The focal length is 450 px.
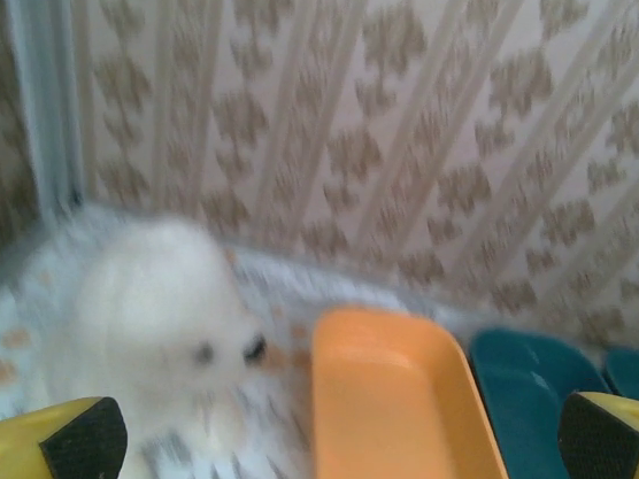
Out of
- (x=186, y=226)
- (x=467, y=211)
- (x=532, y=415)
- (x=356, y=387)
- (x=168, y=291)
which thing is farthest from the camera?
(x=467, y=211)

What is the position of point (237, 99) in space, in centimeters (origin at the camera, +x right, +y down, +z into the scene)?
(-9.4, -16.1, 52.1)

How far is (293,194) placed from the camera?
58.4cm

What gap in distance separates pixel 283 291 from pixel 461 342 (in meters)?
0.24

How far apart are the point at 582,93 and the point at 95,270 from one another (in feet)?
1.60

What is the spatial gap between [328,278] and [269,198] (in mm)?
131

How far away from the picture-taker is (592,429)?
80mm

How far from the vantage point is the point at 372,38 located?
1.526ft

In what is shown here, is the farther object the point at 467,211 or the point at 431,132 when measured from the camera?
the point at 467,211

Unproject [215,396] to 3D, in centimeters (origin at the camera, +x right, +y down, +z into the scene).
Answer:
(-8.6, 13.0, 36.7)

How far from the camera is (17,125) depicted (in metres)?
0.51

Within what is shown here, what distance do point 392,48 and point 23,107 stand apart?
413 millimetres

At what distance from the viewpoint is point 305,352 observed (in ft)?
1.61

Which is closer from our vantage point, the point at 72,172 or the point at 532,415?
the point at 532,415

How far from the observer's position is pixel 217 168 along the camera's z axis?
0.58 metres

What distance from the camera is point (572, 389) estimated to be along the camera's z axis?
512 millimetres

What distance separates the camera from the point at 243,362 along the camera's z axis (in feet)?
0.95

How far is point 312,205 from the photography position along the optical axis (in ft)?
1.93

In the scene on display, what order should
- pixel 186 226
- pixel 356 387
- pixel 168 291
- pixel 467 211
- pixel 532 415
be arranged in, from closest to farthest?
pixel 168 291, pixel 186 226, pixel 356 387, pixel 532 415, pixel 467 211

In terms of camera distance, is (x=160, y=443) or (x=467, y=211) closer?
(x=160, y=443)

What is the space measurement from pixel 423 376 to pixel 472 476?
11.9 cm

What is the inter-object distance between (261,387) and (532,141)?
40.0cm

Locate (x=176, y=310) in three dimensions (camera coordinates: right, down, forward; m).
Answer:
(-0.080, 0.040, 0.250)
